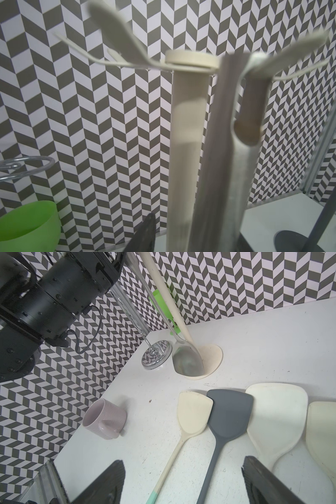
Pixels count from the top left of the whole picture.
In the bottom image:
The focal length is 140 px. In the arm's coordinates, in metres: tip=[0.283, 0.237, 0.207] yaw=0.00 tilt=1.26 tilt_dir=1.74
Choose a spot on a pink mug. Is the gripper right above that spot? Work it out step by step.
Pink mug: at (105, 419)
Spot straight below the gripper: (230, 499)
Error right in the image ≈ -0.293 m
Error up in the image ≈ 0.175 m
Image right, in the arm's axes = (cos(yaw), sin(yaw)) = (cos(0.00), sin(0.00)) = (1.000, 0.000)
Image up, in the arm's axes = (-sin(yaw), cos(yaw)) = (0.000, 1.000)
Move = error right · image right + error up · image up = -0.293 · (1.000, 0.000) + 0.175 · (0.000, 1.000) = (-0.293, 0.175) m
Goal = tip + move = (0.283, 0.237) + (-0.293, 0.175) = (-0.010, 0.412) m
Distance to move = √((-0.293)² + 0.175²) = 0.341 m
Lined up (within 0.02 m)? 0.341 ≥ 0.02, so no
